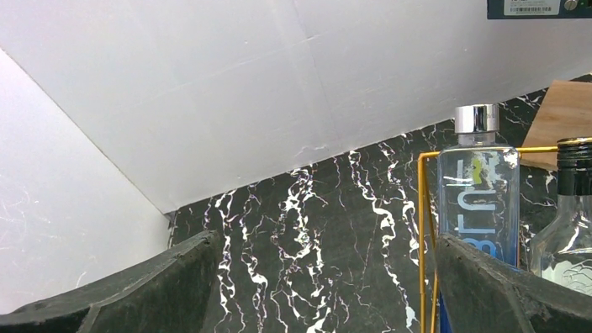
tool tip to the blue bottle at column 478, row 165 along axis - 0.12 m
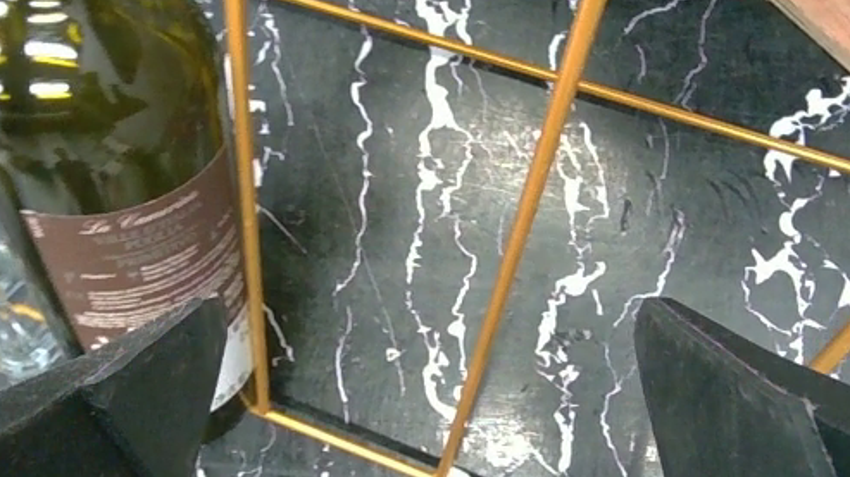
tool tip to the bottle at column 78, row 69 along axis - 0.06 m
